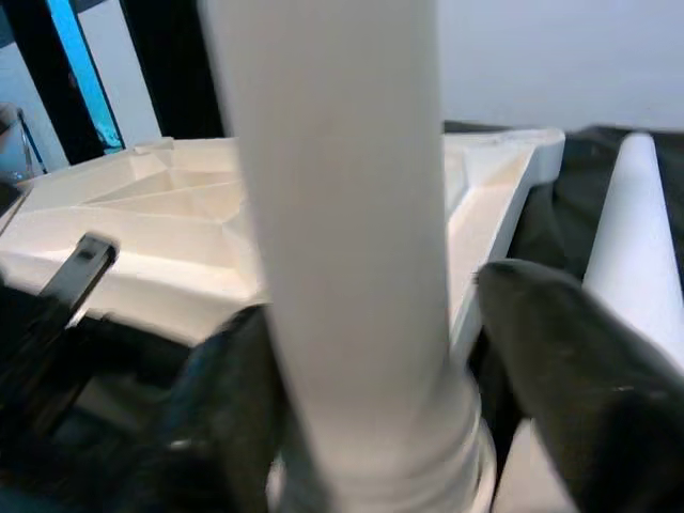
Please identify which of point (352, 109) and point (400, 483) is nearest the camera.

Point (352, 109).

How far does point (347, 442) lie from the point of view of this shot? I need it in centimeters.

8.2 cm.

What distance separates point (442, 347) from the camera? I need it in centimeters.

8.3 cm.

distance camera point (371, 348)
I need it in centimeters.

7.4 cm.

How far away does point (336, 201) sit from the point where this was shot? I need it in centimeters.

6.4 cm.

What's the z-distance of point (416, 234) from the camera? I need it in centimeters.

6.9 cm.

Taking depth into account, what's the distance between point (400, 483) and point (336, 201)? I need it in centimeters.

5.7 cm.

